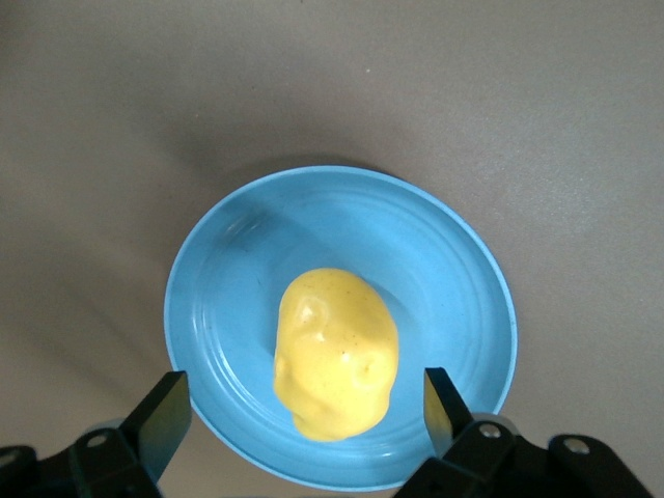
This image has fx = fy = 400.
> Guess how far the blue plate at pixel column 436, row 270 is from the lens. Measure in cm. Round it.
About 22 centimeters.
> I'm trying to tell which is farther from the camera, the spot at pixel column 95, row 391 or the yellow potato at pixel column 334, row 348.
The spot at pixel column 95, row 391 is further away.
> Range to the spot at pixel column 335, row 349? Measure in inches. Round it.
Its depth is about 7 inches.
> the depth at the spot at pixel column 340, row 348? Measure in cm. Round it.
Around 19 centimeters.
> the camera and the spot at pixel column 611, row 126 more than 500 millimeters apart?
no
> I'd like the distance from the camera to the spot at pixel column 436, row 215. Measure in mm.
It's about 207 millimeters away.
